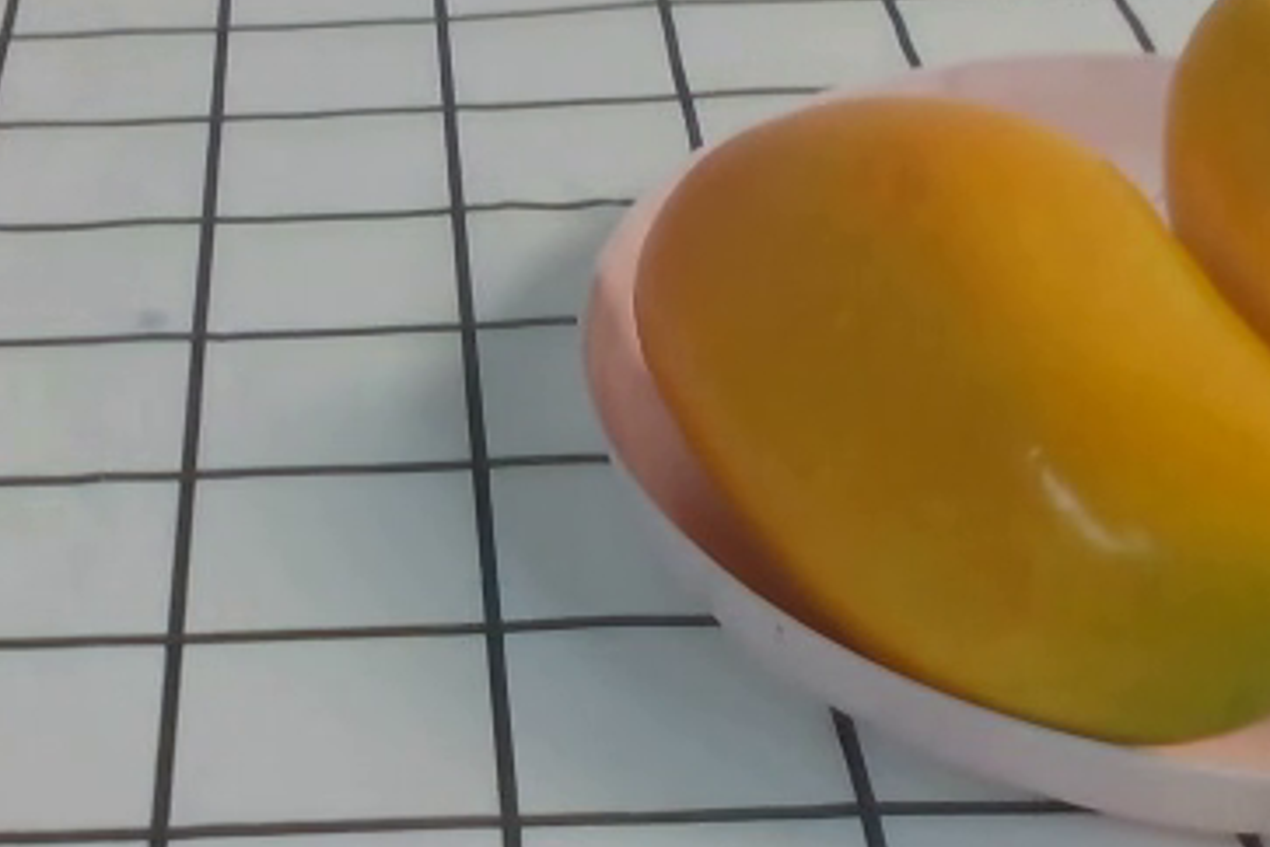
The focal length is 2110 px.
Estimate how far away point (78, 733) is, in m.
0.309
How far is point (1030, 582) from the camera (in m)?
0.258
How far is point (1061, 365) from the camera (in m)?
0.260
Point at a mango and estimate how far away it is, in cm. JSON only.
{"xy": [1030, 470], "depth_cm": 25.7}
